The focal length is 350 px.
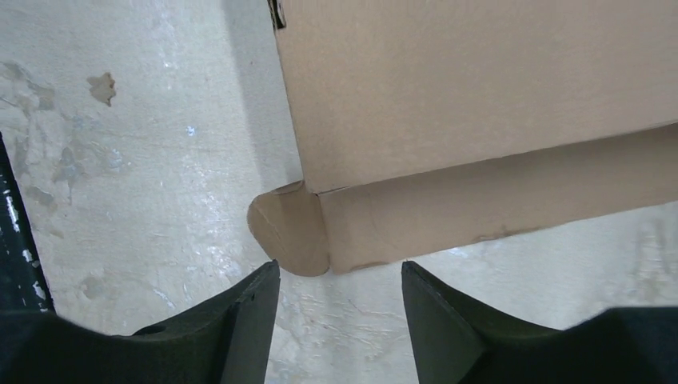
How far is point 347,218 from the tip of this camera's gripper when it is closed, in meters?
0.055

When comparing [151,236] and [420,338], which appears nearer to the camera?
[420,338]

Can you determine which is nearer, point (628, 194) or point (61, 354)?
point (61, 354)

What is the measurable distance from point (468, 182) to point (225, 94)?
0.145 meters

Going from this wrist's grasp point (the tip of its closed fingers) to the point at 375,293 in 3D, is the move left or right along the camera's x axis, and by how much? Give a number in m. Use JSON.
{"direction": "right", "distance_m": 0.020}

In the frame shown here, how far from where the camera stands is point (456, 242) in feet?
0.687

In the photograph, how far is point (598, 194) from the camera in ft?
0.693

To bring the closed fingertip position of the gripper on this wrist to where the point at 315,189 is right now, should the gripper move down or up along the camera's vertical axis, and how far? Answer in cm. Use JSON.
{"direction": "up", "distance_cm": 2.9}

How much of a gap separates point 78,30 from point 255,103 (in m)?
0.095

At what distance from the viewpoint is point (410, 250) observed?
0.208 meters

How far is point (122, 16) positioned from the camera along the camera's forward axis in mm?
175

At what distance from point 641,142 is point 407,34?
0.588 ft

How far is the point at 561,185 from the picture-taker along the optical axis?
0.208 metres

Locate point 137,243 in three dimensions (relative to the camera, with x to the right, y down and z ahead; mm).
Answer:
(-118, 26, 195)

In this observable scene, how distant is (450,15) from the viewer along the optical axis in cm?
12.6

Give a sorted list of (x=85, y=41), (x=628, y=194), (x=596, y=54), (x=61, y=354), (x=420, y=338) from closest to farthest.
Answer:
(x=61, y=354) → (x=420, y=338) → (x=596, y=54) → (x=85, y=41) → (x=628, y=194)

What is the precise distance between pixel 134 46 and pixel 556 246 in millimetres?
267

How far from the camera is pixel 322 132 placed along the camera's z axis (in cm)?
12.9

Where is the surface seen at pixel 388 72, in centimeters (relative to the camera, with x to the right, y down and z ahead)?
(1.6, -4.6, 12.7)

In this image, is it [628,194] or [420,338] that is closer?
[420,338]

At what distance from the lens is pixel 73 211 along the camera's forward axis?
0.189 meters

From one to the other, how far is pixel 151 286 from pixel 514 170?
22.3cm

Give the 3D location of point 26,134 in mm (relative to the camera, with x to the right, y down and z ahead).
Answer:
(-168, -33, 181)

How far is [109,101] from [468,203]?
0.206 m

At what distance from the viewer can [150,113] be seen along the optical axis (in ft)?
0.603

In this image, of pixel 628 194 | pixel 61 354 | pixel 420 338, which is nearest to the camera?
pixel 61 354

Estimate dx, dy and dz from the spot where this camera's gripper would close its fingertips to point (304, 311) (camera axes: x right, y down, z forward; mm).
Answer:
(-23, 43, 61)
